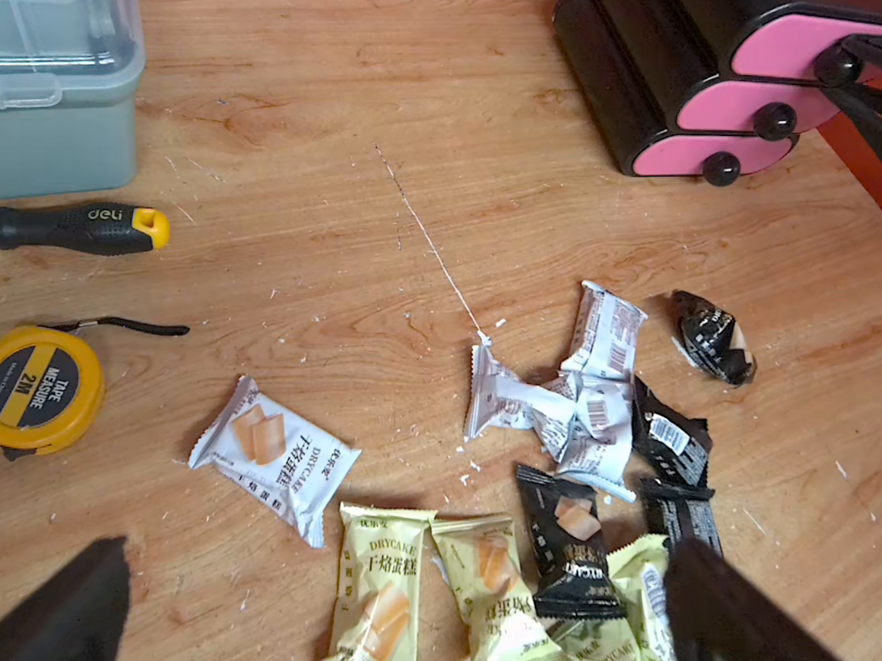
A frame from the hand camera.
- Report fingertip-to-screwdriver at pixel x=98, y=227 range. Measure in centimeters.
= 29.8
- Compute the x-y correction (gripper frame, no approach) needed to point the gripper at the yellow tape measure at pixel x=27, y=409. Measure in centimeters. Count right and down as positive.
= (-18.3, 10.2)
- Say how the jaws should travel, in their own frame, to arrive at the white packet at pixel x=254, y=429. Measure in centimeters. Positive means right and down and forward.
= (-7.5, 13.1, 16.7)
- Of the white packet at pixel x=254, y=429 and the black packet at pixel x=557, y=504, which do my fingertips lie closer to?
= white packet
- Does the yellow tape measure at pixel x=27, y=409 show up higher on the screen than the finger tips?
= yes
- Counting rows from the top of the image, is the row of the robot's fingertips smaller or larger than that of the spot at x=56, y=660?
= smaller
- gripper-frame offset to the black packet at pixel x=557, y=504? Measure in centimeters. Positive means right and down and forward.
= (10.2, 18.7, 16.8)
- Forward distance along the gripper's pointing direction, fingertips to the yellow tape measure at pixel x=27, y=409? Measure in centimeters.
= 15.1
